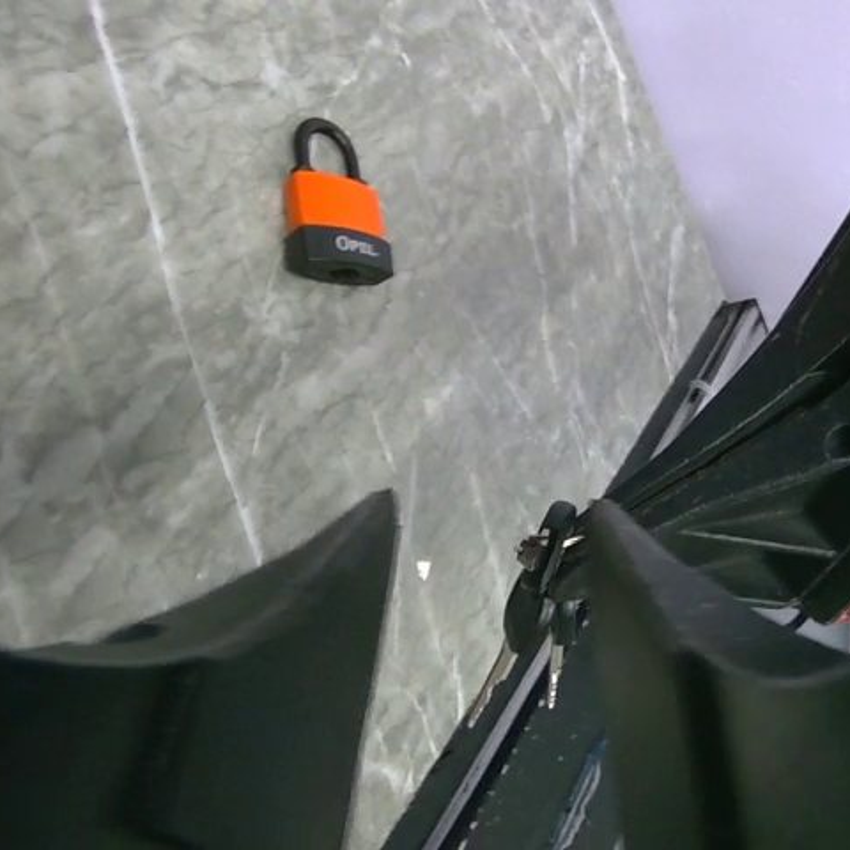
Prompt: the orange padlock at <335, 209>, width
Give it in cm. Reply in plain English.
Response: To grasp the orange padlock at <335, 209>, the gripper must open about 4.3 centimetres.

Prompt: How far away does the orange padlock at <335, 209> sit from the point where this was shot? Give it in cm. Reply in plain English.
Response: Relative to the camera, the orange padlock at <335, 209> sits at a depth of 29.2 centimetres.

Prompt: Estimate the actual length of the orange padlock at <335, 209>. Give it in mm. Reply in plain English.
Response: At full length, the orange padlock at <335, 209> measures close to 72 millimetres.

